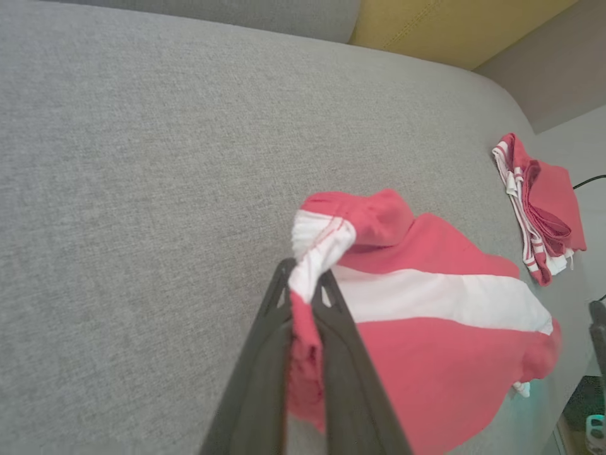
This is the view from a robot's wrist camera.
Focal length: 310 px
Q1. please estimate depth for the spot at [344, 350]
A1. approximately 2.7 inches

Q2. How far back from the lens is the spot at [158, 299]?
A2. approximately 5.6 inches

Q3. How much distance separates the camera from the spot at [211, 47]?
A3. approximately 8.6 inches

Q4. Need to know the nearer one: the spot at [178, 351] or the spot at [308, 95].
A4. the spot at [178, 351]

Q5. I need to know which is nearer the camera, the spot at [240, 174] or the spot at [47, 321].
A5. the spot at [47, 321]

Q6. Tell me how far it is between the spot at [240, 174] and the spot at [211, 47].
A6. approximately 4.0 inches

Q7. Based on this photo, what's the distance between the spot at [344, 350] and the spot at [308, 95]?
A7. approximately 8.7 inches

